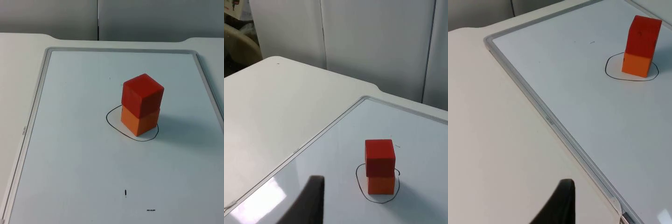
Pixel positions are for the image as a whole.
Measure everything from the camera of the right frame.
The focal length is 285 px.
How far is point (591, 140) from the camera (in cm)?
46.9
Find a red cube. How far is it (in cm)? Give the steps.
Position in the image: (643, 36)
Endpoints: (633, 74), (647, 17)
Span in pixels = √((647 - 633)² + (74 - 17)²) = 59 px
Actual span ≈ 10.8 cm
Distance from the camera = focal length × actual span / span in pixels = 285 × 10.8 / 59 = 52.2 cm
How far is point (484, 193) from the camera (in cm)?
41.1
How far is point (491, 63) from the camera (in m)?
0.602
